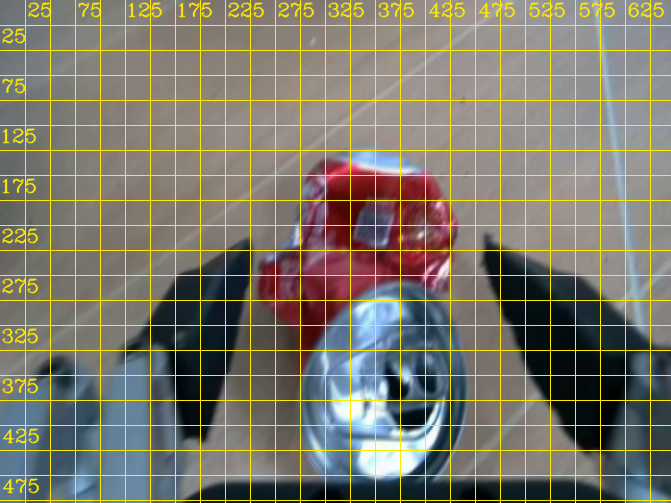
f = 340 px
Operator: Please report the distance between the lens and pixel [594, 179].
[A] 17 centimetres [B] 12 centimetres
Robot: [A] 17 centimetres
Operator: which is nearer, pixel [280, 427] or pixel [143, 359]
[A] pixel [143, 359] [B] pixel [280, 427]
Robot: [A] pixel [143, 359]
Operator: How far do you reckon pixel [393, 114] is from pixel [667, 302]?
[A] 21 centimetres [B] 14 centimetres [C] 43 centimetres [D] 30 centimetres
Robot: [B] 14 centimetres
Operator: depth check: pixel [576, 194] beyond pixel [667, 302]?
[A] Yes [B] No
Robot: [A] Yes
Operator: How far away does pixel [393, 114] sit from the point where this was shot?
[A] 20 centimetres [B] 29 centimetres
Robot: [A] 20 centimetres
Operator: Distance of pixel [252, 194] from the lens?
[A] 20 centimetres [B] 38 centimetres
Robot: [A] 20 centimetres
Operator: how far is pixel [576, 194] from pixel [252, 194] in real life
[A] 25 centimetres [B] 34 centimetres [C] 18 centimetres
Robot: [C] 18 centimetres
